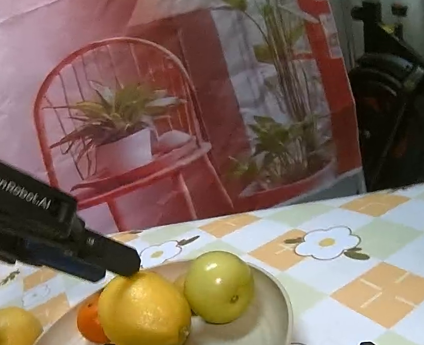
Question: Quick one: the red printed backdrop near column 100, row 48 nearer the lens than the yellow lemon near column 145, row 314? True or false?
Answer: False

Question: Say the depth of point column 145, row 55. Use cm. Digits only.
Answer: 94.0

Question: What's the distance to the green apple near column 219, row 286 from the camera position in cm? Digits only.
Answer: 23.2

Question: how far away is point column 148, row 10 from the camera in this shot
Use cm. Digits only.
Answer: 92.4

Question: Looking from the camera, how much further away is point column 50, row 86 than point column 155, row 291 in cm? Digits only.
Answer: 63.8

